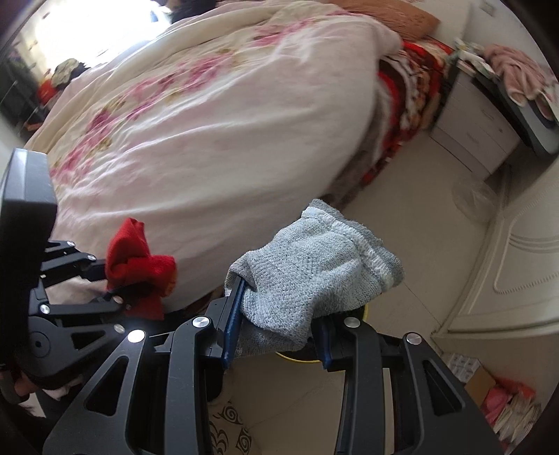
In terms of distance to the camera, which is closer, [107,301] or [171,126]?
[107,301]

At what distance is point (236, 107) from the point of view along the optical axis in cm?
26.5

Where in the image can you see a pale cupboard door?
[516,265]

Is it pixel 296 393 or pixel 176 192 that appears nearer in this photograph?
pixel 176 192

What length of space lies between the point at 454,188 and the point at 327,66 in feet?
2.871

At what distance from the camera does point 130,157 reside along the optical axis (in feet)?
0.834

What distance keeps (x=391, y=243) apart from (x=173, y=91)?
0.767m

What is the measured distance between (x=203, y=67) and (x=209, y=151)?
27.3 cm

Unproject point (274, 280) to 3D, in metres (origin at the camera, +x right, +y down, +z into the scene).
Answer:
(0.000, 0.021, 0.091)

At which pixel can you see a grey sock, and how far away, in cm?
(307, 273), 8.5 cm

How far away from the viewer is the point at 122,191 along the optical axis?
238 millimetres

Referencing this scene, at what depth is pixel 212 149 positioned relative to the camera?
0.821 ft

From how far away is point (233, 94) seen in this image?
0.264 metres

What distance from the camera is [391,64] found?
14.97 inches

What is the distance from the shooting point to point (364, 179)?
2.045 ft

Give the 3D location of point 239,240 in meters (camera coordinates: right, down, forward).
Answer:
(-0.044, 0.013, 0.269)

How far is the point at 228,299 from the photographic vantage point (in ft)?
0.305

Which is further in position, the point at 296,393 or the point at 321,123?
the point at 296,393

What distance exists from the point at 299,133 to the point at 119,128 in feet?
1.177
